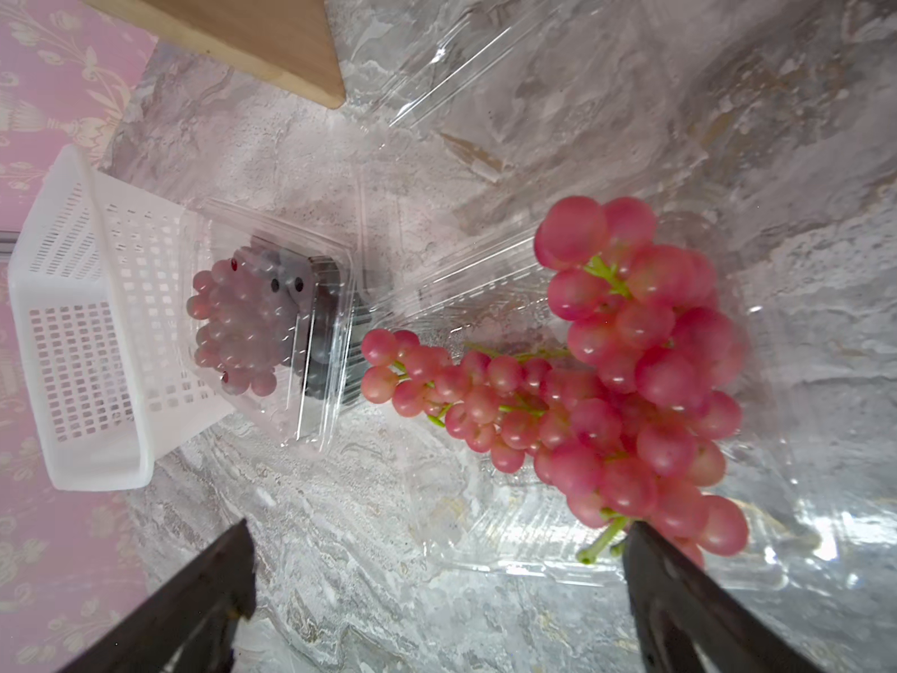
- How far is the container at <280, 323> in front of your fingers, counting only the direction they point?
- 0.159 m
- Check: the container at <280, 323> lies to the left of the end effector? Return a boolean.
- true
